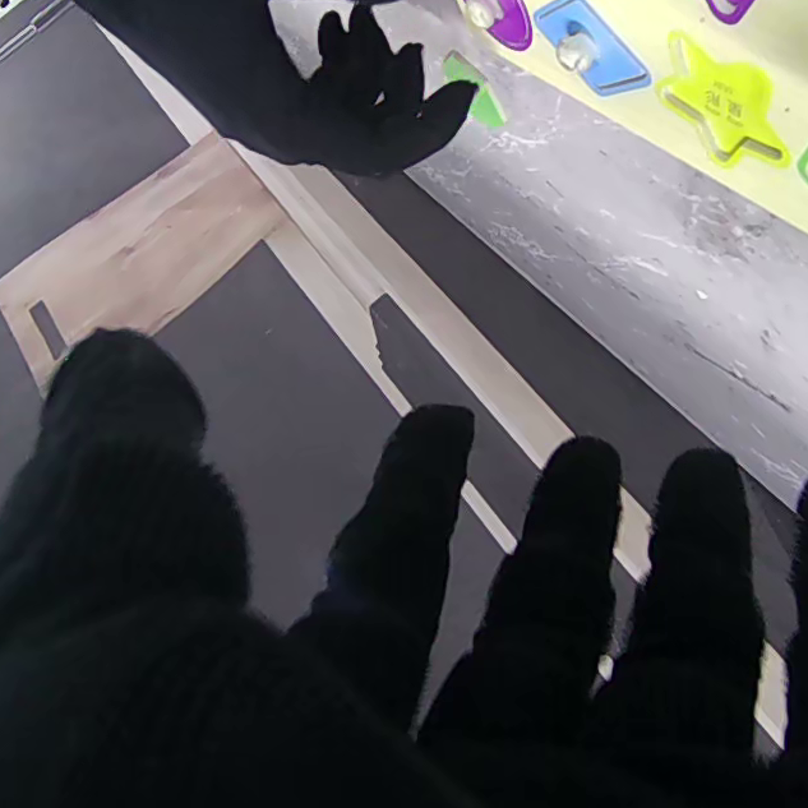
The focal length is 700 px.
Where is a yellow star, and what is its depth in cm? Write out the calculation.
Location: (714, 95)
Endpoints: (669, 37), (783, 166)
Apparent span = √((783 − 669)² + (166 − 37)²) = 172 px
Real span ≈ 5.1 cm
Distance = focal length × real span ÷ apparent span = 700 × 5.1 ÷ 172 = 20.8 cm
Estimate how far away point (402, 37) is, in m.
0.412
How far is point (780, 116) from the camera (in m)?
0.193
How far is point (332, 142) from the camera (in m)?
0.302
